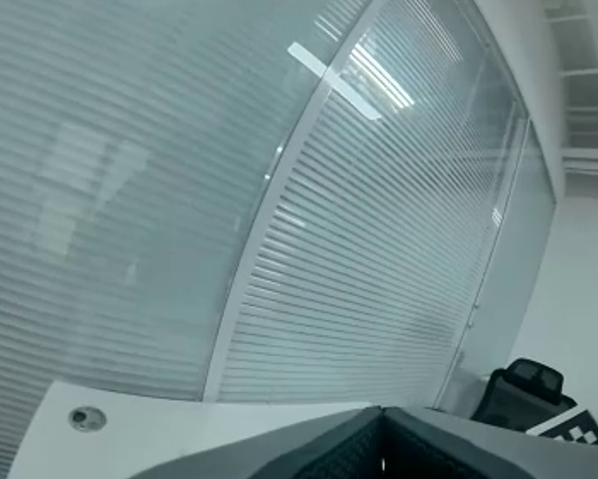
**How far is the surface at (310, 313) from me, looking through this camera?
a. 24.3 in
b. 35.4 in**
a.

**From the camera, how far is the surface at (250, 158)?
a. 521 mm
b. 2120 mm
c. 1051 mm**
a.

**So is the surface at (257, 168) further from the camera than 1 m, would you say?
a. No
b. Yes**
a.

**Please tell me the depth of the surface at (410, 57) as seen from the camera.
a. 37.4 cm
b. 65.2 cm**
b.

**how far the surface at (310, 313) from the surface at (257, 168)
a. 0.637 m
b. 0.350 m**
b.

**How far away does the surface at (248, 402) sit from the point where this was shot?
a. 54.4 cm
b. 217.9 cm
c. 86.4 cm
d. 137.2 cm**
a.

